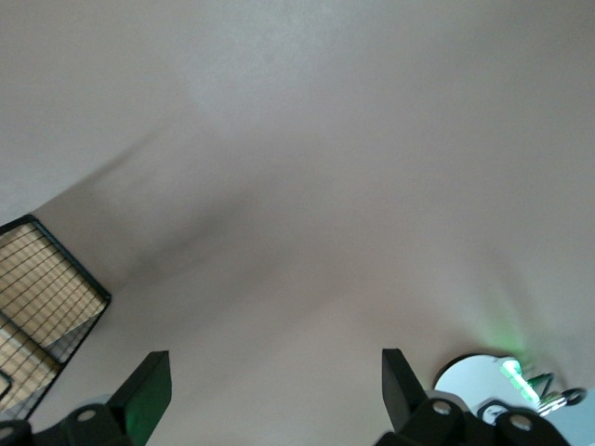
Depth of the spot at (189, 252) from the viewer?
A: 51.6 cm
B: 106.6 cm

A

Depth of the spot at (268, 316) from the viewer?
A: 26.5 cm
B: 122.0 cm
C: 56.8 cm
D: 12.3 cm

C

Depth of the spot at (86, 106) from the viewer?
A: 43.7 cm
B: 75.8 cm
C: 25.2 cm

A

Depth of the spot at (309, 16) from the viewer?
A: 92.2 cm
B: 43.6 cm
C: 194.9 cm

B

